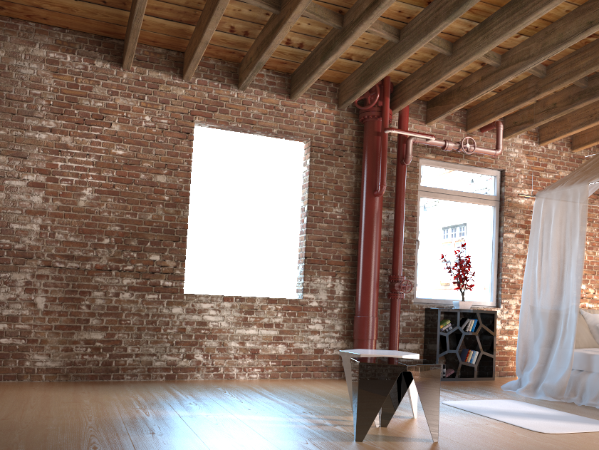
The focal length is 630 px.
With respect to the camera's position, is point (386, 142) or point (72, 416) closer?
point (72, 416)

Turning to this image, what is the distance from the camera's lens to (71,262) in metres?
6.23

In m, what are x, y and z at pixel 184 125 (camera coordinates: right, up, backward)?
(-1.18, 1.03, -6.73)

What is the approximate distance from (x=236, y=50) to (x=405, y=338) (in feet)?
12.2

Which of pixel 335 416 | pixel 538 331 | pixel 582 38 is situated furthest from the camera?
pixel 538 331

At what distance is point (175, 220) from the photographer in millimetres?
6592

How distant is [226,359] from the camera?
662 centimetres

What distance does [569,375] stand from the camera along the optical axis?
565 centimetres

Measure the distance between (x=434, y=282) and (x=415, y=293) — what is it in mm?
311

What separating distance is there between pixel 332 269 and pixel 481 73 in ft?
8.78

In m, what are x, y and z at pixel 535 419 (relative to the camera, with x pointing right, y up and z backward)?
(1.84, -1.51, -4.66)

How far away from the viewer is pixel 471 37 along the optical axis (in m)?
5.90

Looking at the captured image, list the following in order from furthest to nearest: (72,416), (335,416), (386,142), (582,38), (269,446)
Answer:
(386,142) → (582,38) → (335,416) → (72,416) → (269,446)

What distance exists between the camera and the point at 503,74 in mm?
6313

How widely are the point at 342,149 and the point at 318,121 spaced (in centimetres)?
41

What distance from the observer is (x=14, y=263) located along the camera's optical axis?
19.9ft

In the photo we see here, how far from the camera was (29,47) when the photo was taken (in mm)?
6317

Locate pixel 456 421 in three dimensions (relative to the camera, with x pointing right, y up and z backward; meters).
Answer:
(1.18, -1.47, -4.54)

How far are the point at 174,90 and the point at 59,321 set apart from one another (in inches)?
101

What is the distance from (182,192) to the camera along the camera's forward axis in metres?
6.65

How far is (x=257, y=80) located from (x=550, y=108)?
3424mm

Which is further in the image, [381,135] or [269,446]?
[381,135]
